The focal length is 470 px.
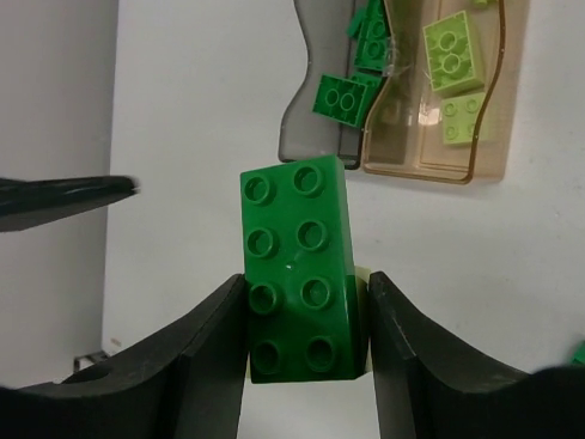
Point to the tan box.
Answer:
(511, 62)

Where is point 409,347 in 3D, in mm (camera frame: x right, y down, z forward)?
(21, 23, 85)

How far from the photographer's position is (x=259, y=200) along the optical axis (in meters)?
0.14

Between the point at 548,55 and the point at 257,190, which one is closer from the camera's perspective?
the point at 257,190

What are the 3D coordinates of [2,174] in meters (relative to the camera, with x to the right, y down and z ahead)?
(-0.409, -0.064, 0.696)

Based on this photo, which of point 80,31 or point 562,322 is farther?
point 80,31

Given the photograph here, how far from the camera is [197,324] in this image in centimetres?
10.2

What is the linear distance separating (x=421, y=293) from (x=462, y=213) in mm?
71

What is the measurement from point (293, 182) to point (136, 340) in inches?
23.62

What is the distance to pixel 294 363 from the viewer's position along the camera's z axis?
129mm

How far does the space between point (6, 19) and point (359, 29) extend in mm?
544

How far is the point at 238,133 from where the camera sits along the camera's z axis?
0.51 meters

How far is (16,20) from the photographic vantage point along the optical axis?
0.68 meters

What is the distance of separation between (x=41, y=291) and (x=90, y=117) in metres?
0.28

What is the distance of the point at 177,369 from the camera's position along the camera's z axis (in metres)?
0.08

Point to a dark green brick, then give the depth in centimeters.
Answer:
[299, 254], 13.4 centimeters

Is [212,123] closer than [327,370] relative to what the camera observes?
No

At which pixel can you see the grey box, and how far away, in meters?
[302,110], 0.379 meters

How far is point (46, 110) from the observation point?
0.72 metres

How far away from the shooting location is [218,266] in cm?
53.6
